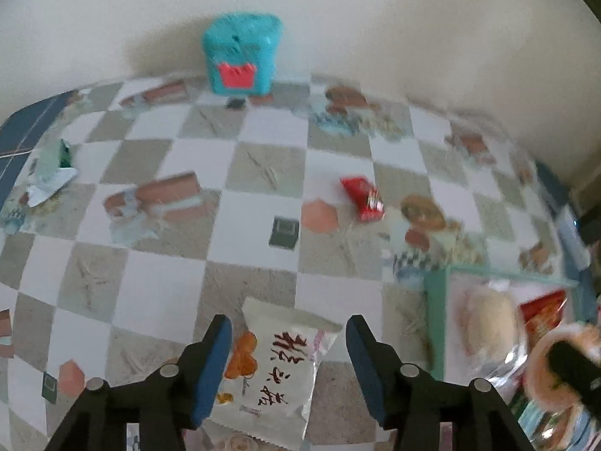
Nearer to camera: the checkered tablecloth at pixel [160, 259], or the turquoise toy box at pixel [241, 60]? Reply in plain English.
Of the checkered tablecloth at pixel [160, 259] and the turquoise toy box at pixel [241, 60], the shallower in depth is the checkered tablecloth.

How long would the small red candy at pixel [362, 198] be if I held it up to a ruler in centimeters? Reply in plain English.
The span of the small red candy at pixel [362, 198] along its longest direction is 4.2 cm.

